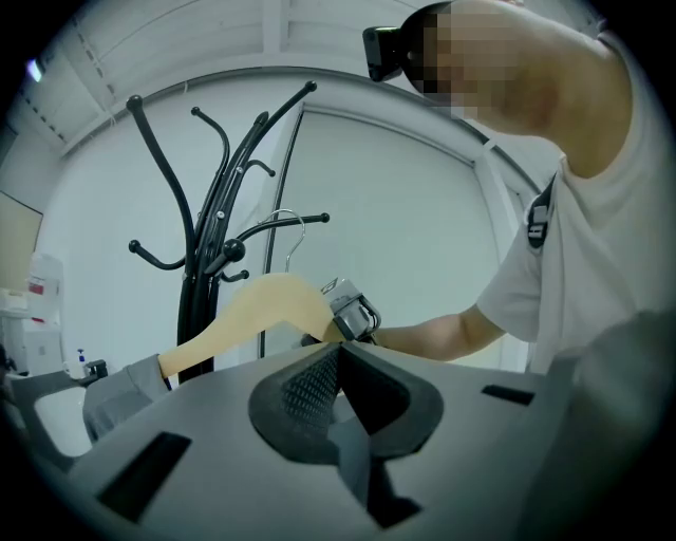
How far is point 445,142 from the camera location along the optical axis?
983 mm

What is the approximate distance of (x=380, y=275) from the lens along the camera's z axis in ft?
2.47

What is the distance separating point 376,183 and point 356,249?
430 mm

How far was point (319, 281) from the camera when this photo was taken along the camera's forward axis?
2.263 ft

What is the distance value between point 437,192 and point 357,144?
627mm

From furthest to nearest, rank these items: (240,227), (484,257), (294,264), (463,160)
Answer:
(463,160), (484,257), (294,264), (240,227)

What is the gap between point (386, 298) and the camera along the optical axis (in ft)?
2.43

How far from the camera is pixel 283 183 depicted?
725 millimetres

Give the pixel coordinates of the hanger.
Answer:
[255,308]

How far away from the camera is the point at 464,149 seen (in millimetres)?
1005

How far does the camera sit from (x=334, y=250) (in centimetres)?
72.5

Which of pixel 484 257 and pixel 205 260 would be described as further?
pixel 484 257

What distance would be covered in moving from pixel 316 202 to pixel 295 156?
32.9 centimetres

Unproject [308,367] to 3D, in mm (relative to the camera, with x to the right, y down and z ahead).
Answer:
(-15, 50, 72)

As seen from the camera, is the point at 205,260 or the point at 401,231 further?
the point at 401,231

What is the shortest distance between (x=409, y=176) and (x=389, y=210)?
340mm

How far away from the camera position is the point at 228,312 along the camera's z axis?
0.12m

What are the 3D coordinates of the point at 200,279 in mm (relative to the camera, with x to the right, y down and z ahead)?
(-190, 15, 177)
